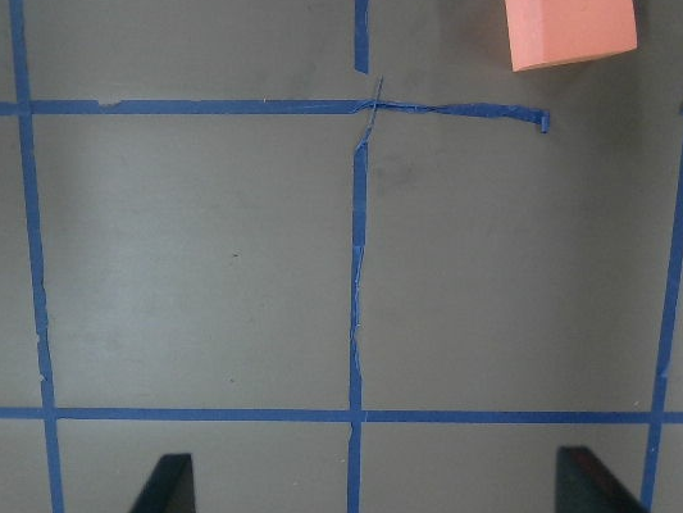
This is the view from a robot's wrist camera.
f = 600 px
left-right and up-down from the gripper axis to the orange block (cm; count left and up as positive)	[-13, 18]
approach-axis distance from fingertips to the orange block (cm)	22
